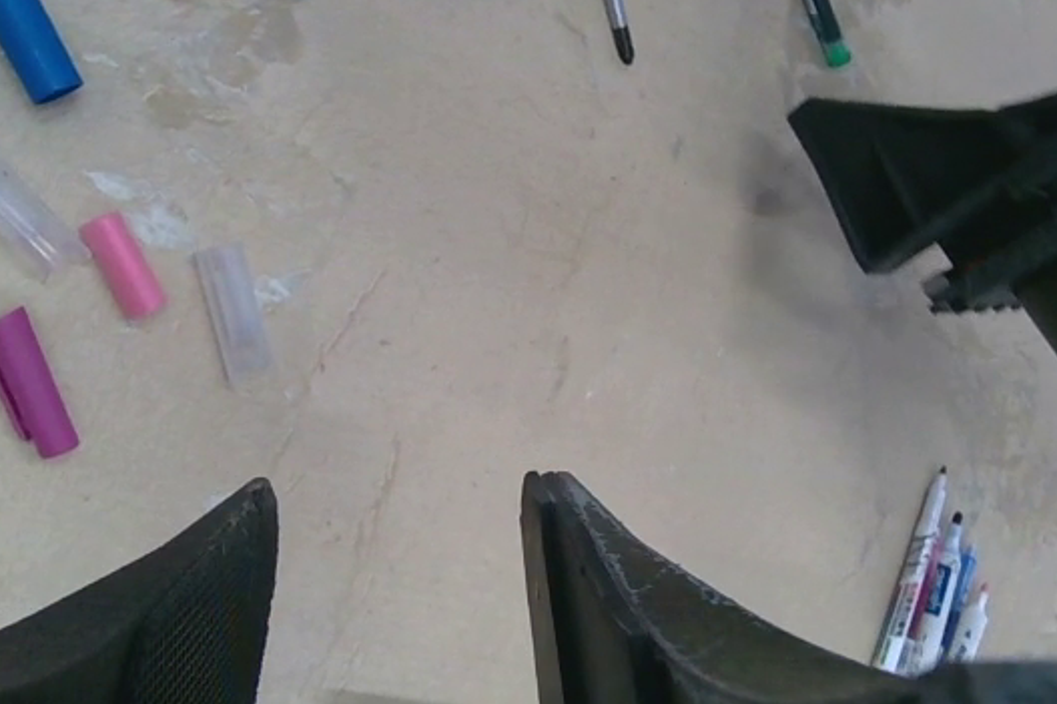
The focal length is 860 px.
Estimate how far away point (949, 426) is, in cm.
47.8
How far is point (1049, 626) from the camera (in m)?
0.544
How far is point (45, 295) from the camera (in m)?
0.243
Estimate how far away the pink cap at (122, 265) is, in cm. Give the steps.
Real size ≈ 3.1 cm
Endpoints: (96, 217), (149, 314)
Size in the image = sqrt((149 - 96)^2 + (314 - 217)^2) = 111 px
Distance = focal length * real size / size in the image = 860 * 3.1 / 111 = 24.0 cm
